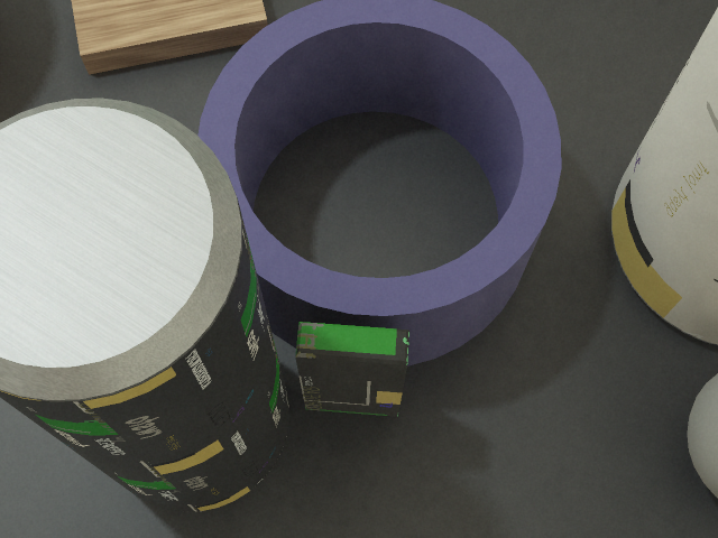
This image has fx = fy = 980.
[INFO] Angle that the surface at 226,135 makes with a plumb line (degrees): 90°
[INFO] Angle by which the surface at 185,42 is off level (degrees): 90°
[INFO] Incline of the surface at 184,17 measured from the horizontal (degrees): 0°
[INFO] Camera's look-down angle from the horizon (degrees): 69°
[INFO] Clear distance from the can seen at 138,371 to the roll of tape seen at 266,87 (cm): 0.7 centimetres
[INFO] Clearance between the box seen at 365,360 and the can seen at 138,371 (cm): 0.4 centimetres
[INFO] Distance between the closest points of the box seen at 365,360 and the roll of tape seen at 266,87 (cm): 0.5 centimetres
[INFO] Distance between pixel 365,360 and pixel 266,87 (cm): 8.8 centimetres
